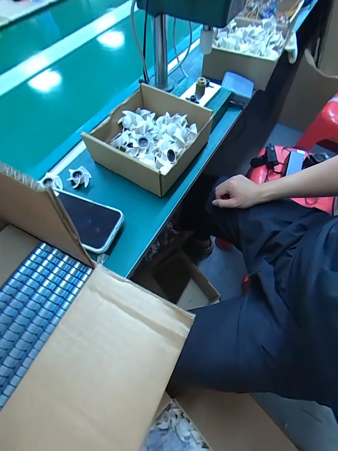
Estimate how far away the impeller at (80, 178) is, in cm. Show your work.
Edge pixels: (68, 178), (90, 178)
True size ≈ 4.6 cm
Size in pixels = 90 - 68 = 22 px
Focal length ≈ 210 px
Depth = focal length * true size / size in pixels = 210 * 4.6 / 22 = 43.9 cm
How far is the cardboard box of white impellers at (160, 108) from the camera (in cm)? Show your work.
Edge pixels: (82, 132), (175, 182)
True size ≈ 22.5 cm
Size in pixels = sqrt((175 - 82)^2 + (182 - 132)^2) = 106 px
Depth = focal length * true size / size in pixels = 210 * 22.5 / 106 = 44.6 cm
